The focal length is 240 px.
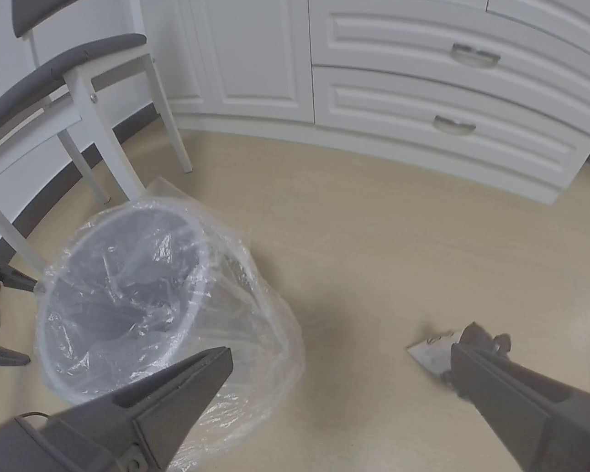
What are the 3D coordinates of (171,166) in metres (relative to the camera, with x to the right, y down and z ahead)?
(-0.447, -0.243, 0.800)

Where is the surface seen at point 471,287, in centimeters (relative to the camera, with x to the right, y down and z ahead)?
(34.5, 10.6, 38.2)

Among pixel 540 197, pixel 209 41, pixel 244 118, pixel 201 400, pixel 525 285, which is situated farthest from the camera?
pixel 244 118

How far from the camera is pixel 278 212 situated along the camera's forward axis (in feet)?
1.909

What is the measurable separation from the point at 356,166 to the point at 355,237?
26.5cm

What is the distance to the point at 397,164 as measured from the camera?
649 millimetres

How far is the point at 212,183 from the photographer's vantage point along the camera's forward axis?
0.699 metres

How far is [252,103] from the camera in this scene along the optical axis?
2.395ft

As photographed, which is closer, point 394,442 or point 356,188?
point 394,442

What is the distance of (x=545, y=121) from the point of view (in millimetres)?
329

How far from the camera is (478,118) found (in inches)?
16.91

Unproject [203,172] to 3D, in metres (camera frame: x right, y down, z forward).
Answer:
(-0.300, -0.203, 0.744)

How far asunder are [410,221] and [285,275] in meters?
0.313

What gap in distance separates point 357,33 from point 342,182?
38.1cm

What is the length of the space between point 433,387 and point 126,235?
489 mm

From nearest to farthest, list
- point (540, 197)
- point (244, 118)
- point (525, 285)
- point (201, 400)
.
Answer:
point (201, 400)
point (525, 285)
point (540, 197)
point (244, 118)

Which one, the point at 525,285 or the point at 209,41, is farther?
the point at 209,41

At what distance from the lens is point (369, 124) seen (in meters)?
0.605

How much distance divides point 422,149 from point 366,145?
16.9 cm

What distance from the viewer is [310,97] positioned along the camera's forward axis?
24.56 inches

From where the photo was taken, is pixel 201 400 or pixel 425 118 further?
pixel 425 118

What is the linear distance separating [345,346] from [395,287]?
14.6cm

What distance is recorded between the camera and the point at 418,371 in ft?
1.034
